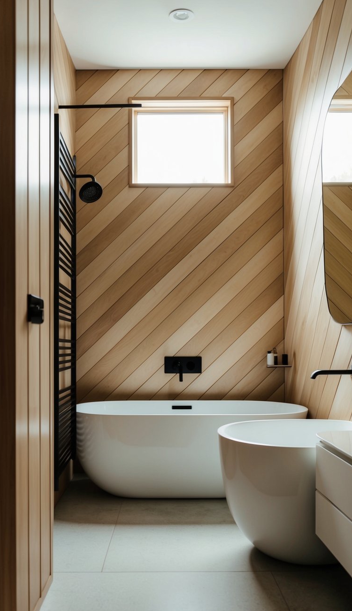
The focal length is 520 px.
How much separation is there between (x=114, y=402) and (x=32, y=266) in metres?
2.00

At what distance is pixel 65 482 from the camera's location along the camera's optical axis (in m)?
3.26

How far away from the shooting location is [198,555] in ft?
7.69

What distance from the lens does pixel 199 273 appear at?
147 inches

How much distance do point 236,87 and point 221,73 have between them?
0.50 feet

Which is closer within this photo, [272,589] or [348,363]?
[272,589]

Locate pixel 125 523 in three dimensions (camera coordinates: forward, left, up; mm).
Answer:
(2720, 268, -1147)

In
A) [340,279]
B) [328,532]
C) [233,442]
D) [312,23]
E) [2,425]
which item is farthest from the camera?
[312,23]

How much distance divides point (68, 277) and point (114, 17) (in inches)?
63.4

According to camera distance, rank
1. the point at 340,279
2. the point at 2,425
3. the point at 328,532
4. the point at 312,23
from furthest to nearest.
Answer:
the point at 312,23
the point at 340,279
the point at 328,532
the point at 2,425

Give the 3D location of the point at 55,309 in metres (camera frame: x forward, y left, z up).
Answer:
(2.70, 0.63, -0.02)

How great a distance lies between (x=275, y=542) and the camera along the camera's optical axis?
6.99ft

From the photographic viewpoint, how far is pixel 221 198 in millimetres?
3761

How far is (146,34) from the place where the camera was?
10.8ft

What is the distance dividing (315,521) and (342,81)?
6.81 ft

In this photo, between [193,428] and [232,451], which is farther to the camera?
[193,428]

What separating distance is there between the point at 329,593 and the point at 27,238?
1730mm

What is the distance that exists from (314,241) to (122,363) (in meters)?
1.57

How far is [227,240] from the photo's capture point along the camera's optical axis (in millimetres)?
3752

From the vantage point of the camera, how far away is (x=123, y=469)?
2.96m

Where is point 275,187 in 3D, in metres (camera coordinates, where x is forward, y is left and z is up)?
(3.79, -0.73, 0.87)

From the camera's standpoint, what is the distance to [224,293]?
3.73m

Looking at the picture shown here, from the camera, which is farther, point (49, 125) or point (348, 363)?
point (348, 363)
